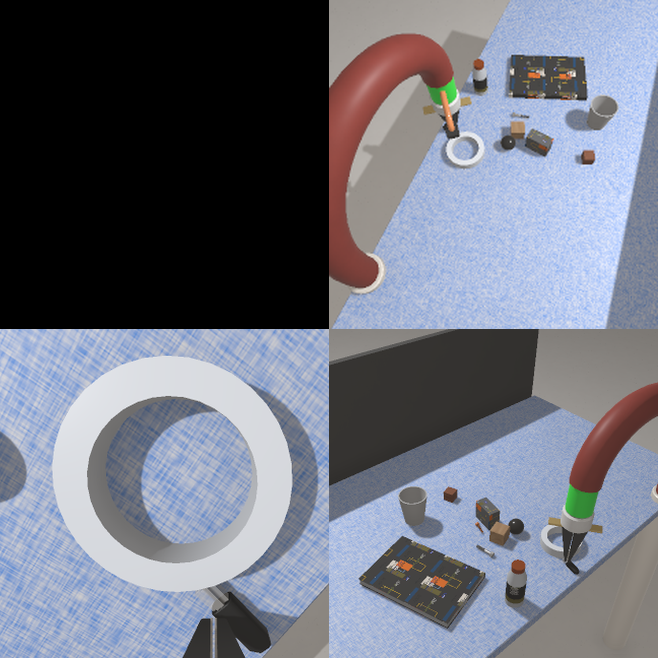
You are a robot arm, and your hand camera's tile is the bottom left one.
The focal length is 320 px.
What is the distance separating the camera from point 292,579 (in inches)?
6.61

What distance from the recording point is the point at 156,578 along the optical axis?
0.155m

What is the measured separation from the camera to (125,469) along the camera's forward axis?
169 millimetres

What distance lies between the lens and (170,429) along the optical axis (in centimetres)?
16.0

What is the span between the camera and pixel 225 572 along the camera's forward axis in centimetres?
14.8

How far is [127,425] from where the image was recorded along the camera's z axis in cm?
16.4

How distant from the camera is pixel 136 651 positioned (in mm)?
196

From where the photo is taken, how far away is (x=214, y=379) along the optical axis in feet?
0.421
